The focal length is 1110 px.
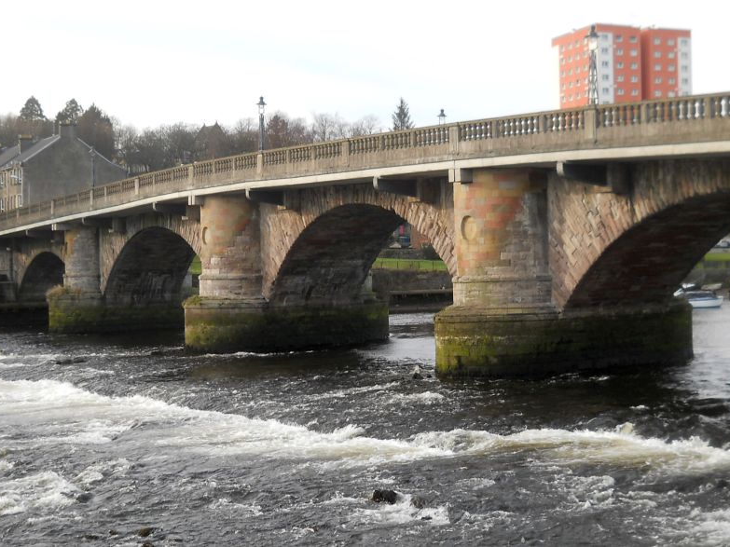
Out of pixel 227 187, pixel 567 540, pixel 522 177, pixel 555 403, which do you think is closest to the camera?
pixel 567 540

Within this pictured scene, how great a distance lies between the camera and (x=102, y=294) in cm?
5337

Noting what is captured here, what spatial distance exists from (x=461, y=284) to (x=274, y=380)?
19.6 feet

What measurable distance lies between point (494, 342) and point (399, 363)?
662 cm

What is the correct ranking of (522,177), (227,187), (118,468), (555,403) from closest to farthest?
(118,468) < (555,403) < (522,177) < (227,187)

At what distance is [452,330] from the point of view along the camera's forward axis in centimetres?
2706

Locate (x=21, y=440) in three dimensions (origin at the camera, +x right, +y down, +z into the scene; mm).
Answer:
(-6961, 3386, 22497)

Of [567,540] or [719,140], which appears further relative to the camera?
[719,140]

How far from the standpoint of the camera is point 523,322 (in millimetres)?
26705

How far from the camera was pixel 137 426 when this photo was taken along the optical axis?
23904 millimetres

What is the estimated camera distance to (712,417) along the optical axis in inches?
835

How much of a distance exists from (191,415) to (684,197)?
11.8m

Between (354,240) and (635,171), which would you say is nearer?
(635,171)

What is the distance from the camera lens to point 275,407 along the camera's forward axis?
994 inches

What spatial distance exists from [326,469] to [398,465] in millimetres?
1204

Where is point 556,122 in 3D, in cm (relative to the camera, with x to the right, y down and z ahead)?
(435, -344, 2525)

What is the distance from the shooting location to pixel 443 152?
92.9 feet

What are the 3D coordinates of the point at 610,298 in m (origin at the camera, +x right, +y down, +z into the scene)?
(6.13, 0.63, 27.72)

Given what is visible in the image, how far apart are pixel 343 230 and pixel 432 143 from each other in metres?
9.34

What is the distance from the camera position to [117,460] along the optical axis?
20107mm

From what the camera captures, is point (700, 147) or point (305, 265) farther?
point (305, 265)

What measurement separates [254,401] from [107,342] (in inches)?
869

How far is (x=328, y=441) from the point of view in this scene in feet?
69.1
